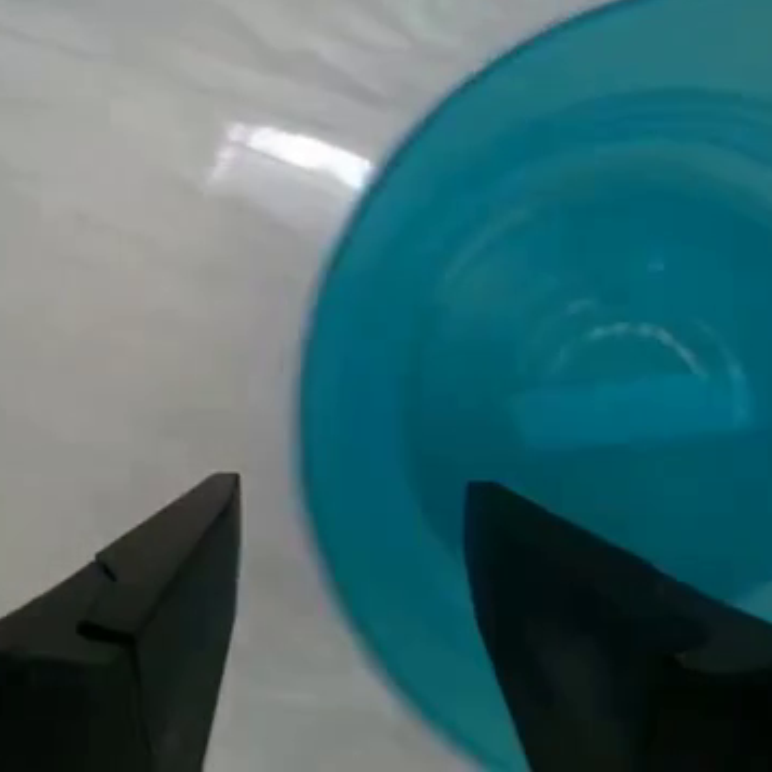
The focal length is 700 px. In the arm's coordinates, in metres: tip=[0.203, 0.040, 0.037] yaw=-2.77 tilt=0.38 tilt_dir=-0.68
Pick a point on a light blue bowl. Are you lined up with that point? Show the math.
Light blue bowl: at (660, 394)
Going straight down, the gripper lands at: (365, 481)
Gap right in the picture ≈ 0.049 m
Gap up in the picture ≈ 0.018 m
Picture right, in the arm's axes = (cos(yaw), sin(yaw)) = (cos(-2.77), sin(-2.77)) = (-0.932, -0.363)
Picture up, in the arm's axes = (-sin(yaw), cos(yaw)) = (0.363, -0.932)
Move = gap right · picture right + gap up · picture up = 0.049 · (-0.932, -0.363) + 0.018 · (0.363, -0.932) = (-0.039, -0.035) m
Target = tip + move = (0.203, 0.040) + (-0.039, -0.035) = (0.164, 0.005) m
Length of the move = √((-0.039)² + (-0.035)²) = 0.052 m
Lined up (within 0.02 m)? 0.052 ≥ 0.02, so no
